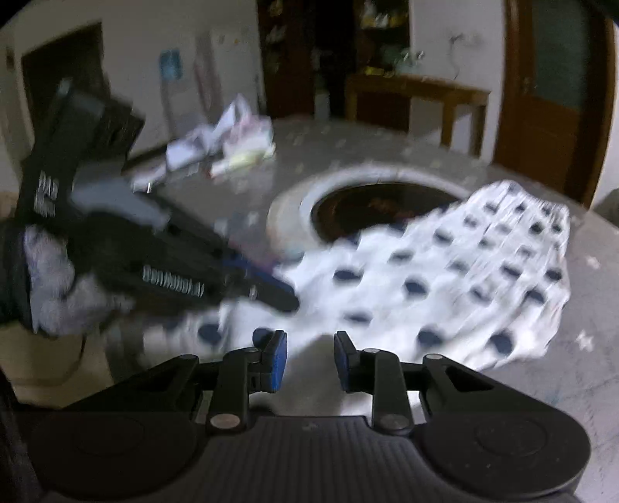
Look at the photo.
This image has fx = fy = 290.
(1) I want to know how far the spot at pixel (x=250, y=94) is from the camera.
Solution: 3.007 m
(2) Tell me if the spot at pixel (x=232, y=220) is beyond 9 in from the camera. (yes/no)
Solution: yes
